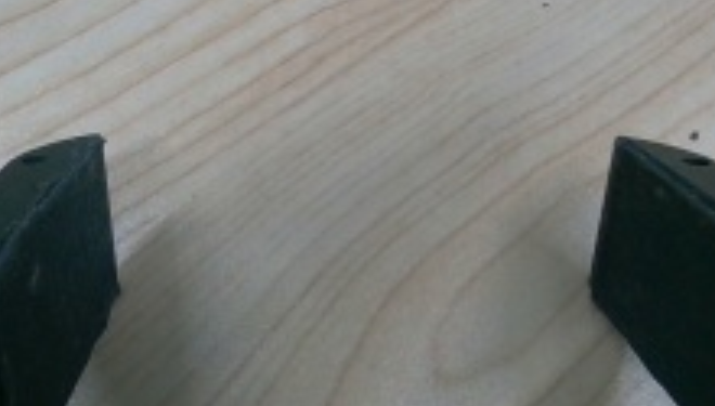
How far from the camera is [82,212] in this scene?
8.3cm

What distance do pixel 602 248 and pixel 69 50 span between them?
91 millimetres

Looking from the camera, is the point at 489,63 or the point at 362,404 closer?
the point at 362,404

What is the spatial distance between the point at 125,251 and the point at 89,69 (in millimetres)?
34

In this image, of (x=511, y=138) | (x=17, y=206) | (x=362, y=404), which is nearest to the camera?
(x=17, y=206)

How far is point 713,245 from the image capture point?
72 mm

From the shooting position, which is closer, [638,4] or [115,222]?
[115,222]

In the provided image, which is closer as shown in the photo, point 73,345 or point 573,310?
point 73,345

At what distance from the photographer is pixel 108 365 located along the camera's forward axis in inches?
3.82

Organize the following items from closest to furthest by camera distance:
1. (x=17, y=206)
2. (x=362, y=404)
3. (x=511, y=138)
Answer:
(x=17, y=206)
(x=362, y=404)
(x=511, y=138)

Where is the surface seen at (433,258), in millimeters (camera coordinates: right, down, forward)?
(11, 8, 108)

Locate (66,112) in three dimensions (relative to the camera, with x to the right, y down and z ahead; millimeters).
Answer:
(-48, -15, 113)

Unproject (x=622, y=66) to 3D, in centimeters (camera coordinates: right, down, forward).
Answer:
(4.6, -2.4, 12.6)

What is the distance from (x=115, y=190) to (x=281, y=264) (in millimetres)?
29

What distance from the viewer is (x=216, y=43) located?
121 millimetres

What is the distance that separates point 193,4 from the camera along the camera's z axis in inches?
4.88

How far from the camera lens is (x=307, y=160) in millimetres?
113

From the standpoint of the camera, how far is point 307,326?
4.01 inches

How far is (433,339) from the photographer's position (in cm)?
10.2

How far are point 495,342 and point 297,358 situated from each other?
2.9cm

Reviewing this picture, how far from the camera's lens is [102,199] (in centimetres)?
8.9

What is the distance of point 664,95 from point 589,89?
1.3cm

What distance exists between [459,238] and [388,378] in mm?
24
